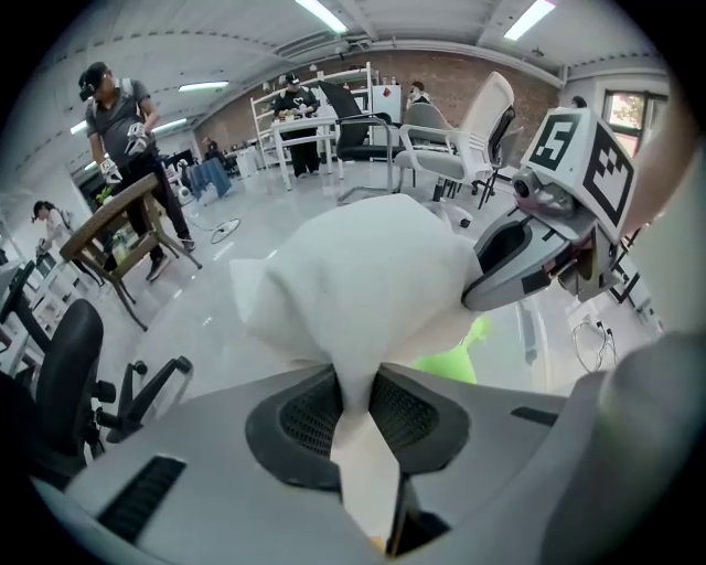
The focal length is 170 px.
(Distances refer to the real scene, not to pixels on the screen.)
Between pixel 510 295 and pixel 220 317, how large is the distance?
970 mm

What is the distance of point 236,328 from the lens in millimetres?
609

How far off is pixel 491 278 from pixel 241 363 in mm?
736

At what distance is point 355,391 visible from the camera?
0.102 metres

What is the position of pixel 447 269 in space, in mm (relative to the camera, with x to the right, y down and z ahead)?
(74, -10, 132)

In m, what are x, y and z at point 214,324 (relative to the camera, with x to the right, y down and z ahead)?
(-0.677, 0.204, 0.620)

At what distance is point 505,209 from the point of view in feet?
4.516

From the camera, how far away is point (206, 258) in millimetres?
1023

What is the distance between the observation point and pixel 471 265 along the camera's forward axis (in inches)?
5.35

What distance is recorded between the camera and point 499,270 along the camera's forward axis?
10.9 cm

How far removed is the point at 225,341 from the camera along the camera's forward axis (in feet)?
1.853

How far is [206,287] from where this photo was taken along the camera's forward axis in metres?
0.798

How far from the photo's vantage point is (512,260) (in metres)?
0.101

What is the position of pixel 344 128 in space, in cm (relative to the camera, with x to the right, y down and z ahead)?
(-11.2, -109.3, 94.8)
